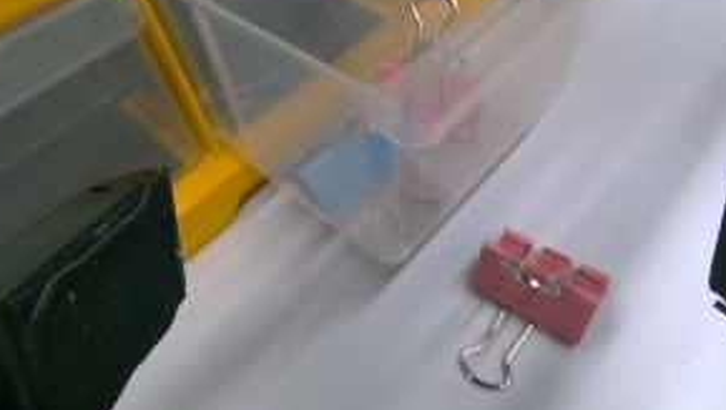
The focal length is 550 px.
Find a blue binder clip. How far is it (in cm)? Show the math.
Pixel: (337, 169)
Opposite edges: (320, 136), (365, 189)
Size in the image = sqrt((365 - 320)^2 + (189 - 136)^2) = 70 px
Physical size: about 2.0 cm
Depth = focal length * physical size / size in the image = 550 * 2.0 / 70 = 15.7 cm
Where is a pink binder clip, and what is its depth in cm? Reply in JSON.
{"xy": [528, 277], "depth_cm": 18.0}
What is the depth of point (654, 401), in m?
0.167
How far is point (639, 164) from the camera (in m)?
0.229
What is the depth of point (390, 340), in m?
0.185
